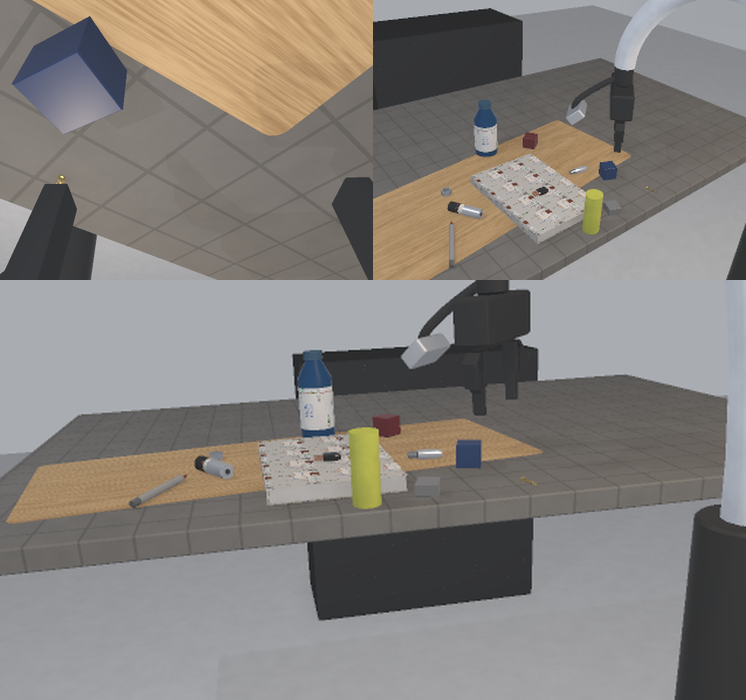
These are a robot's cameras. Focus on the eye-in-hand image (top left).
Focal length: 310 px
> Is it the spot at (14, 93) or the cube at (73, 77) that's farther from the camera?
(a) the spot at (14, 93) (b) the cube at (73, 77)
a
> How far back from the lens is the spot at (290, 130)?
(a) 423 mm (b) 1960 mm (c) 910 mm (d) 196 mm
d
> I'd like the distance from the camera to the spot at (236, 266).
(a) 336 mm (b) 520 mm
a
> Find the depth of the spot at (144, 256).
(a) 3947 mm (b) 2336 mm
b
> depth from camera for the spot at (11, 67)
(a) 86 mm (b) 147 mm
b
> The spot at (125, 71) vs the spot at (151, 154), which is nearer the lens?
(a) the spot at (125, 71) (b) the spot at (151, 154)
a
